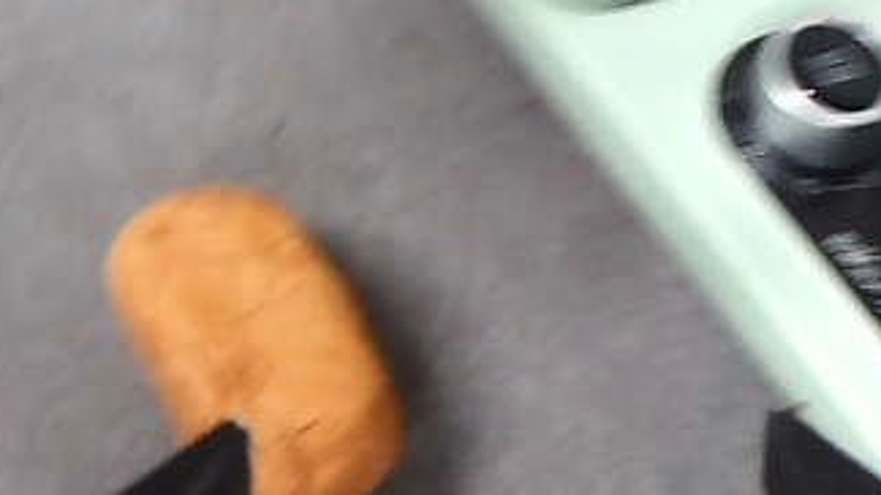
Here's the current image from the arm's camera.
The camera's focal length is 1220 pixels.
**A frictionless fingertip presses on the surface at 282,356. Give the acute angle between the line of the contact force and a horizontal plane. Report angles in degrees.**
85°

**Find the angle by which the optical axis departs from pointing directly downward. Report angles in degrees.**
28°

